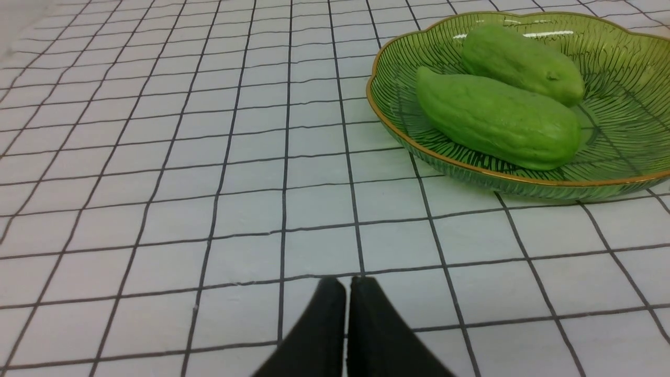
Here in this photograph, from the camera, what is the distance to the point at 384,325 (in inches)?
3.55

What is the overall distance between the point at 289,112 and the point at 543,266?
24.3cm

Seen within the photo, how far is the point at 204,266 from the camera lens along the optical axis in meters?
0.290

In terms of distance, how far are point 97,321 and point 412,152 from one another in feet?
0.717

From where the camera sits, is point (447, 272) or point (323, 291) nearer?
point (323, 291)

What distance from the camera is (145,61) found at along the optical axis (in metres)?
0.511

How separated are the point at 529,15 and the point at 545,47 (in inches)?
2.95

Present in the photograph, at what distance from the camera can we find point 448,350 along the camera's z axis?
239 millimetres

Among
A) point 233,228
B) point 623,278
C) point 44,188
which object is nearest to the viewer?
point 623,278

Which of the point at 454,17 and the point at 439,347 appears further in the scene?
the point at 454,17

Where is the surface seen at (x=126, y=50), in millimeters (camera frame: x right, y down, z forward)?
(-237, -162, 535)

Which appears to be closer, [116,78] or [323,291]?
[323,291]

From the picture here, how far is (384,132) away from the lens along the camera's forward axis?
1.252 feet

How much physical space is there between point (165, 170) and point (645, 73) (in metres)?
0.393

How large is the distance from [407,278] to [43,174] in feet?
0.967

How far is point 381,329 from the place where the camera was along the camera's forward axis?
8.9cm

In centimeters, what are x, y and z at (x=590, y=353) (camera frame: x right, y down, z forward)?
(12.4, 7.8, 23.3)

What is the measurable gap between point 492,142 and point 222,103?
243 millimetres

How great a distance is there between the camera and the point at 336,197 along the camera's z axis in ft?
1.073

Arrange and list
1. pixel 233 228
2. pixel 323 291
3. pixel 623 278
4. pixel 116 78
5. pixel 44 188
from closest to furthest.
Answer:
pixel 323 291, pixel 623 278, pixel 233 228, pixel 44 188, pixel 116 78

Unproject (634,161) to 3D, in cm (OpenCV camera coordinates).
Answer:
(20.7, -2.3, 33.0)

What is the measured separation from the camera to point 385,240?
29.5cm

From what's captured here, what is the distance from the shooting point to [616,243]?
0.922 feet
